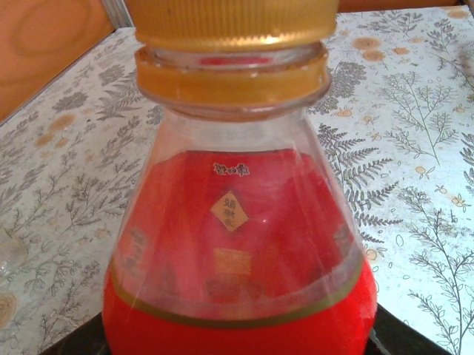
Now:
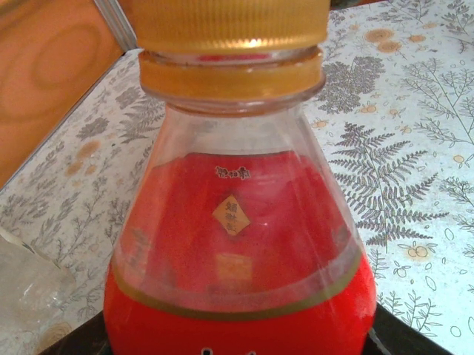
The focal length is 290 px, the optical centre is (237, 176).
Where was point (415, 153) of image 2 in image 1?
[381, 160]
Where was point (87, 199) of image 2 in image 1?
[53, 172]
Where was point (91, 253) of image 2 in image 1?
[48, 226]
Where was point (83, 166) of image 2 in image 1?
[54, 139]
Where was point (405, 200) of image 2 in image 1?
[364, 204]
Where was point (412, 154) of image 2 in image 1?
[378, 161]
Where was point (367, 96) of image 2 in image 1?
[345, 100]
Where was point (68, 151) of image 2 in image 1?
[41, 122]
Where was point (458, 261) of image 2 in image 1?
[404, 266]
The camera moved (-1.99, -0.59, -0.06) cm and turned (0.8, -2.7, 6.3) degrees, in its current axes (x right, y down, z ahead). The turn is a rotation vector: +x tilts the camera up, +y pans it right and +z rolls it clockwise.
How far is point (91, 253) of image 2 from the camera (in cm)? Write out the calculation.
Same point in image 1: (48, 226)
Lens distortion: small
Corrected for the turn = (48, 226) rotated by (-0.8, 2.7, -6.3) degrees = (73, 248)
Parallax in x = 73 − 91 = -18 px
Pixels from centre = 73 − 237 = -164 px
Depth = (focal length × move right − pixels from centre × move ahead) ÷ parallax = (290 × (-1.99) − (-164) × (-0.06)) ÷ (-18) = (-577.1 − 9.84) ÷ (-18) = -586.94 ÷ (-18) = 32.6 cm
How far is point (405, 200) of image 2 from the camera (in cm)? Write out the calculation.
Same point in image 1: (364, 204)
Lens distortion: small
Corrected for the turn = (364, 204) rotated by (-0.8, 2.7, -6.3) degrees = (383, 194)
Parallax in x = 383 − 405 = -22 px
Pixels from centre = 383 − 237 = 146 px
Depth = (focal length × move right − pixels from centre × move ahead) ÷ parallax = (290 × (-1.99) − 146 × (-0.06)) ÷ (-22) = (-577.1 − (-8.76)) ÷ (-22) = -568.34 ÷ (-22) = 25.8 cm
